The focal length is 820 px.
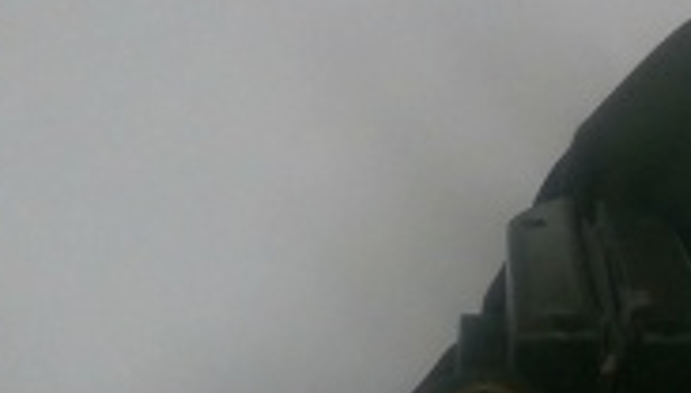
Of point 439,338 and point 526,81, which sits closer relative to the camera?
point 439,338

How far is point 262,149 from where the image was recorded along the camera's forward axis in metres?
0.19

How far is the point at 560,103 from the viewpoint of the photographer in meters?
0.19

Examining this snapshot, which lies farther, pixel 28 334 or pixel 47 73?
pixel 47 73

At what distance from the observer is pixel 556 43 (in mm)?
198

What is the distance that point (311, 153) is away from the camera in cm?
19.1

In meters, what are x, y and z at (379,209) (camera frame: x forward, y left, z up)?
(0.181, -0.008, -0.003)

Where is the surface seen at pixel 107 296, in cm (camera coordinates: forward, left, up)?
(17.9, 4.7, -2.1)

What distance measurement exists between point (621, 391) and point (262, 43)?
152 mm

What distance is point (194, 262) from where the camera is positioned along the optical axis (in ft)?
0.59

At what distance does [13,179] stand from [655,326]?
0.16 metres

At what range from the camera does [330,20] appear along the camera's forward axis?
0.21 metres

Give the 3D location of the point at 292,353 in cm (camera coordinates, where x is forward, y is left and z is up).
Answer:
(16.8, 1.0, -3.1)

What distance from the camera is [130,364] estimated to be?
0.561ft

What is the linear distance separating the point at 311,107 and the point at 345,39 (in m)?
0.02

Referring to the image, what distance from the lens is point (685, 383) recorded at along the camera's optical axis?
0.07 meters

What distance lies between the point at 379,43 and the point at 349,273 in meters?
0.06

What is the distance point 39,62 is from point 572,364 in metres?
0.17

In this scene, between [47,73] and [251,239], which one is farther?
[47,73]

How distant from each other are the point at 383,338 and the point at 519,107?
0.06 metres

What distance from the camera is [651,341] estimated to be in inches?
2.82
